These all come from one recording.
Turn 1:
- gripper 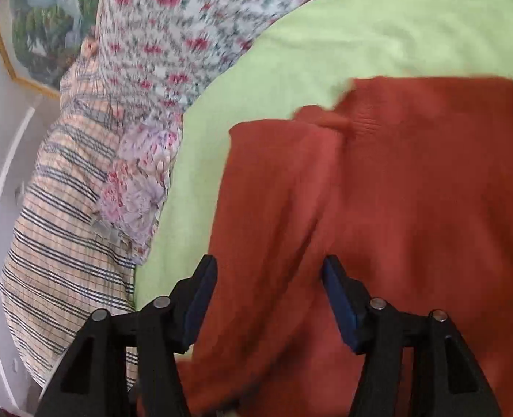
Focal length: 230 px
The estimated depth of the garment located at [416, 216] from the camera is 10.2 cm.
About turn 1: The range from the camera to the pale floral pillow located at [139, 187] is 57.2 cm.
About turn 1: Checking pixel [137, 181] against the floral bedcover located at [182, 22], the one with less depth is the floral bedcover located at [182, 22].
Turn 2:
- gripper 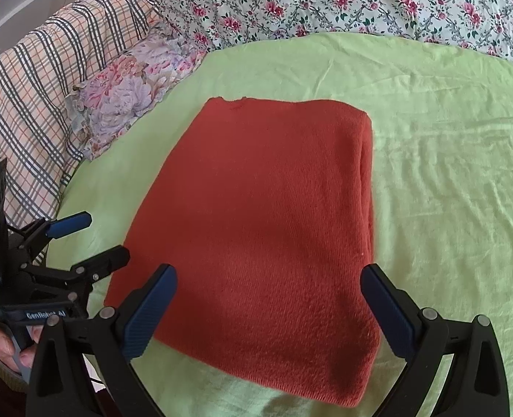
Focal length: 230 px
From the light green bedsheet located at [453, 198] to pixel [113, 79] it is 74.6 cm.
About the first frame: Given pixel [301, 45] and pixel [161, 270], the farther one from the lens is pixel [161, 270].
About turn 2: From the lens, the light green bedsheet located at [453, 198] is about 14.8 cm away.
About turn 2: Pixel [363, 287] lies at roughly 10.2 cm from the camera.
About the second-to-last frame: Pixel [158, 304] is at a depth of 7.9 cm.
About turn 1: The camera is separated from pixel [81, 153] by 51.5 cm.
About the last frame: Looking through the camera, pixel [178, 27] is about 49.0 cm away.
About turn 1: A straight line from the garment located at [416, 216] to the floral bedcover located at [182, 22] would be 40.4 cm long.
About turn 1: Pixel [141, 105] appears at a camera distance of 54.7 cm.
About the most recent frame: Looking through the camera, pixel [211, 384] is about 13.3 cm away.
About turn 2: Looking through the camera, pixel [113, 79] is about 45.8 cm away.
